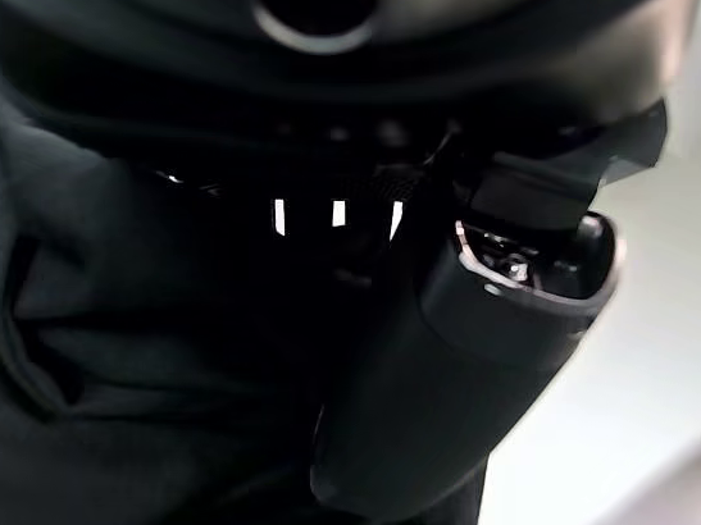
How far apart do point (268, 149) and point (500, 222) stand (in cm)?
3.9

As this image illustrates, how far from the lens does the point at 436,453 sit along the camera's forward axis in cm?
7.4

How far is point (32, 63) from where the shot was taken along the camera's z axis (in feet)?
0.158

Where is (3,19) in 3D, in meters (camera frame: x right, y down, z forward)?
(-0.039, -0.027, 0.044)

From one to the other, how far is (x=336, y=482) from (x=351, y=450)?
11mm

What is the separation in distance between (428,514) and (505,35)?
0.122 meters

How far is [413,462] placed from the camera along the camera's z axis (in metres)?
0.077

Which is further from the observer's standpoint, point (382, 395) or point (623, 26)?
point (382, 395)

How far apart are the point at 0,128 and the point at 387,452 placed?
135mm

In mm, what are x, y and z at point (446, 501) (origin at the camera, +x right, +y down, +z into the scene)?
(27, 67, 108)

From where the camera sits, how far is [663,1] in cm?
4.2

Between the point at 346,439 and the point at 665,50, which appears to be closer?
the point at 665,50

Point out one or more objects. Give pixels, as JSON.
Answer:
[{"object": "dark cloth", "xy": [74, 377]}]

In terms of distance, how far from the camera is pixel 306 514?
0.105 metres

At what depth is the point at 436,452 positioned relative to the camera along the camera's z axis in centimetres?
7.4

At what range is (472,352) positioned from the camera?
0.201ft

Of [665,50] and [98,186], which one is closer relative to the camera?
[665,50]

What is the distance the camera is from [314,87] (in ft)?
0.155
